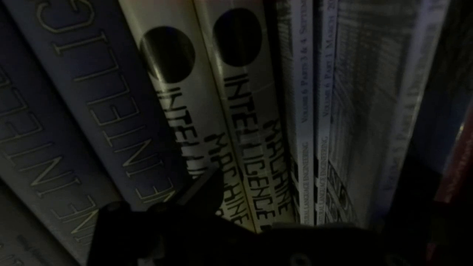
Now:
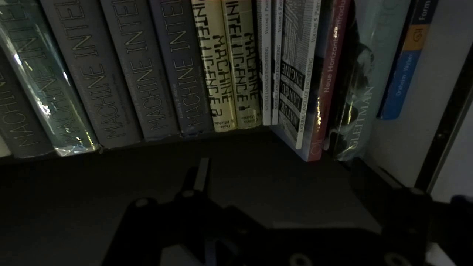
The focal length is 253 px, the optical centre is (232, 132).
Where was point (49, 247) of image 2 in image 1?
out of view
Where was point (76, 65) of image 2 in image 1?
out of view
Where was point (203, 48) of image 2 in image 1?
[189, 159]
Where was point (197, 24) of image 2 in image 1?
[172, 123]
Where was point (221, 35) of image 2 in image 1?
[220, 133]
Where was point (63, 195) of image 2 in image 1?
out of view
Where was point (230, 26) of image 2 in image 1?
[236, 117]
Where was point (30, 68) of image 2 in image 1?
out of view
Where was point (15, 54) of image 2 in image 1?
out of view
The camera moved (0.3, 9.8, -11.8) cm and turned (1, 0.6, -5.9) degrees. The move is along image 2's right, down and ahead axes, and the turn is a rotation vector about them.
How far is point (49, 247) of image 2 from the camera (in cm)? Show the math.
Same point in image 1: out of view, so can't triangulate
Depth ≈ 28.5 cm
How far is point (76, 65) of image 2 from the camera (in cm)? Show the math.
Same point in image 1: out of view, so can't triangulate
Depth ≈ 22.7 cm
